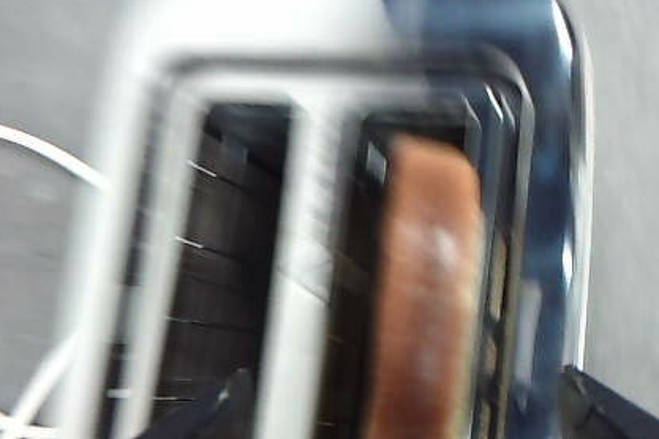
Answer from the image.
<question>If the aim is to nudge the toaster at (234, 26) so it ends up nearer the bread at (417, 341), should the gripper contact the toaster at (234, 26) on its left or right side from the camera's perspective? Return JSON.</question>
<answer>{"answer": "left"}</answer>
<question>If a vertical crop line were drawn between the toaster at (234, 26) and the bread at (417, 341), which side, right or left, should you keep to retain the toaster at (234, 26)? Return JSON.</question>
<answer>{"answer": "left"}</answer>
